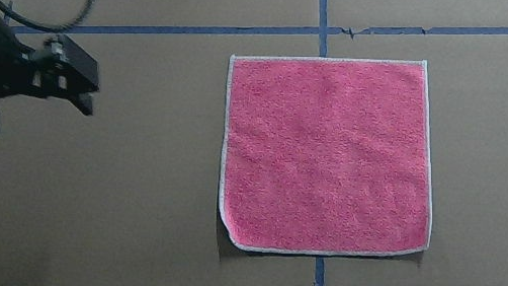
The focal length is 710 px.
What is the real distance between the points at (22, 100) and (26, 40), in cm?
8.4
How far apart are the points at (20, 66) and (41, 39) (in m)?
0.35
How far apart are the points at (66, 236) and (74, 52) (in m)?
0.29
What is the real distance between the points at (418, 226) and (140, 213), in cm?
32.0
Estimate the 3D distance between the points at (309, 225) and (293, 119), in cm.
13.1
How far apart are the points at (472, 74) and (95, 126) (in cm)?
46.4
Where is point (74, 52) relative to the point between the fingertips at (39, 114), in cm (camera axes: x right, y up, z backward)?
5.9, 5.2, 7.2
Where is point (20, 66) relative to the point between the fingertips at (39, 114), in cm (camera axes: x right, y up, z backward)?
2.6, 3.8, 9.9
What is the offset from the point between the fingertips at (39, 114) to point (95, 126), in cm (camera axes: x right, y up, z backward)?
-1.1, -1.4, -18.4
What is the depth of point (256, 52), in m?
0.89
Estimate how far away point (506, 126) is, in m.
0.85
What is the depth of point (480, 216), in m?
0.82
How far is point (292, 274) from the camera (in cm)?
78.9
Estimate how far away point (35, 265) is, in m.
0.79
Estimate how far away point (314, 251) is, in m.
0.80
